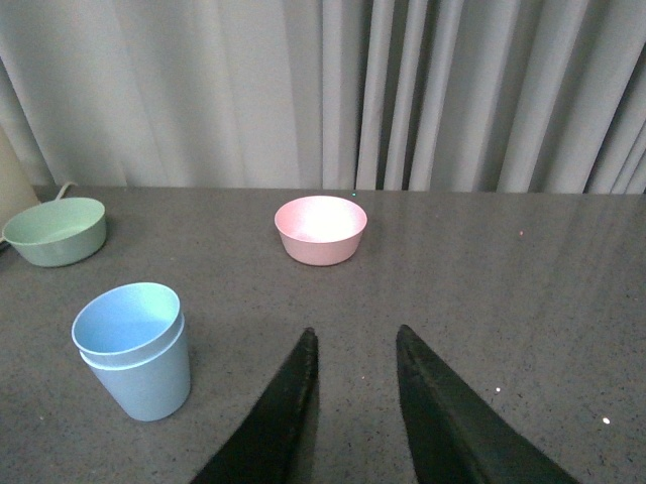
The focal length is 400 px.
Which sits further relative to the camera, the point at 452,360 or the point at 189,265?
the point at 189,265

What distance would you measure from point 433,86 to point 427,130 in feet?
0.222

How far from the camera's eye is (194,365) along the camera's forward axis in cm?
37.9

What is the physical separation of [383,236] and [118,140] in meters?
0.477

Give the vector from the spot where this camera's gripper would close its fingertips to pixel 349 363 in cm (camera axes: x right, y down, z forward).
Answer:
(1.7, 8.8, 27.9)

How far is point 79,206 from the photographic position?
583mm

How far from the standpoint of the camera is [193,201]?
666 millimetres

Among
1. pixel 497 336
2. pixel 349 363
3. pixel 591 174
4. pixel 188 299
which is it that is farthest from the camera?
pixel 591 174

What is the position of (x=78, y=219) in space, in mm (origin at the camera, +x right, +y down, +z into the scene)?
(-359, -40, 585)

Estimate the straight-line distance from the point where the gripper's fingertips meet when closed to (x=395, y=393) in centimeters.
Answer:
27.9

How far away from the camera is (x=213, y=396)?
34.9 centimetres

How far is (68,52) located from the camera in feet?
1.976

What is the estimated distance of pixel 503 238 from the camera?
0.574m

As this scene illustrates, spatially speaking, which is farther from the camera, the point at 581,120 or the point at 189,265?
the point at 581,120

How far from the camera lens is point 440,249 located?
21.52 inches

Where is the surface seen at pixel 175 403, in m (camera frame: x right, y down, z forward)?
(-0.122, 0.130, 0.330)

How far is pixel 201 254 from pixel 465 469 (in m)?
0.508

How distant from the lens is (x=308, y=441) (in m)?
0.079

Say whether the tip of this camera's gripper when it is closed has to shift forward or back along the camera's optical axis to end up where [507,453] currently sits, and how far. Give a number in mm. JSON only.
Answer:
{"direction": "back", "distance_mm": 40}

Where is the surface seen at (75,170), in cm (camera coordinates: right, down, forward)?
(-44.8, -13.7, 72.0)

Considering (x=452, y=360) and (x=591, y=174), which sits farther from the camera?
(x=591, y=174)

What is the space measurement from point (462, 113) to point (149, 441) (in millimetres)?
601

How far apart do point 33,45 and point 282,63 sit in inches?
14.80

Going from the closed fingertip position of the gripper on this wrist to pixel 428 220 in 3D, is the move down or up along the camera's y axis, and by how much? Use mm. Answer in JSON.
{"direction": "up", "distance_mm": 63}

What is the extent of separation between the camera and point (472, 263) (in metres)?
0.520

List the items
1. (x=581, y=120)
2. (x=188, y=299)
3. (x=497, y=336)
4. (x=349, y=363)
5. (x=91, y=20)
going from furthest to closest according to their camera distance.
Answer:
(x=581, y=120) > (x=91, y=20) > (x=188, y=299) > (x=497, y=336) > (x=349, y=363)

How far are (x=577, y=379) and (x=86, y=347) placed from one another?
16.38 inches
